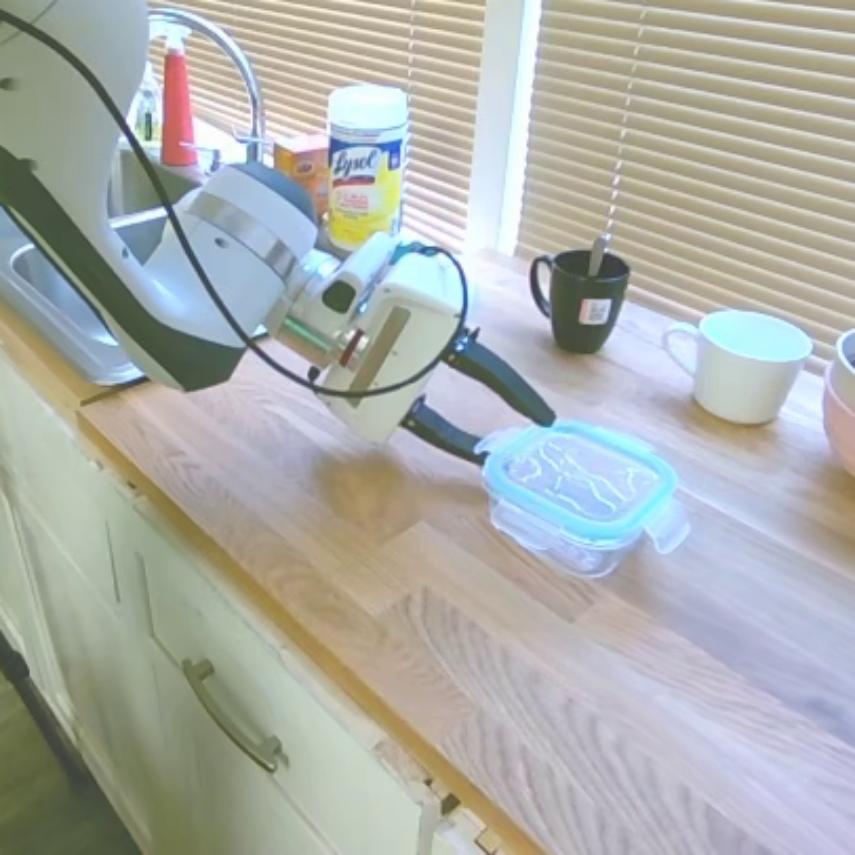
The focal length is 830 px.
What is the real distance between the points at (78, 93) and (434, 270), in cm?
30.5
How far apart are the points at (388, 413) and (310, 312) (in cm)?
12.6
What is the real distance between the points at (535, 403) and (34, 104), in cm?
42.7
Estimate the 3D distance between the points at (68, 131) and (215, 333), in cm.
18.7
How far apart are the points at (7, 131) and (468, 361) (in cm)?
37.5
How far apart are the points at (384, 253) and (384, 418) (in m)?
0.161
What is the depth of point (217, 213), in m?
0.588
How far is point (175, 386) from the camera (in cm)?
60.1
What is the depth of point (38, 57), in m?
0.407
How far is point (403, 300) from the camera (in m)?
0.633
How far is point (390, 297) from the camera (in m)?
0.637
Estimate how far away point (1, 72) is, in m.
0.410
